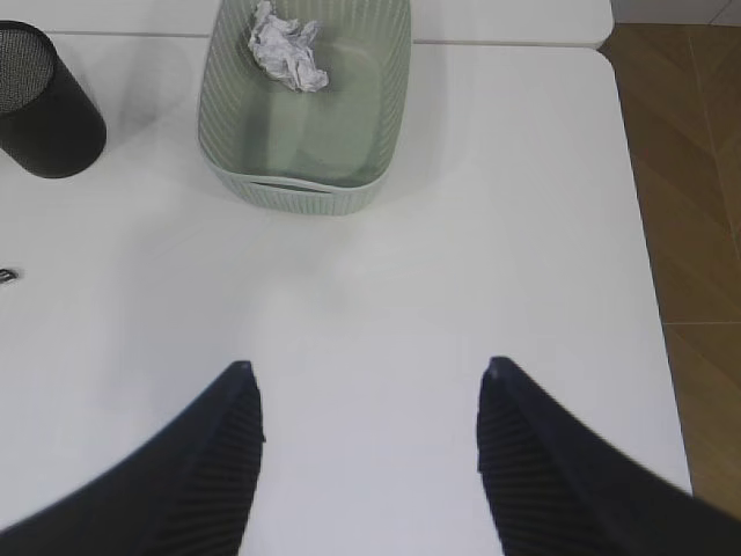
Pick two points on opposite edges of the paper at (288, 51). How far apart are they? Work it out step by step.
True size: about 5.5 cm
Opposite edges: (277, 79), (300, 25)
Size in pixels = sqrt((300 - 277)^2 + (79 - 25)^2) = 59 px
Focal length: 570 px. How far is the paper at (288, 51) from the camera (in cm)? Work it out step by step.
Distance from the camera = focal length * true size / size in pixels = 570 * 5.5 / 59 = 53.1 cm
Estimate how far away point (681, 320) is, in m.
1.199
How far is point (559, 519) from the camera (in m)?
0.075
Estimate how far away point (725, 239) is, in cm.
125.8
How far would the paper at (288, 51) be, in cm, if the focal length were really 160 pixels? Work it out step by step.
Distance from the camera = focal length * true size / size in pixels = 160 * 5.5 / 59 = 14.9 cm
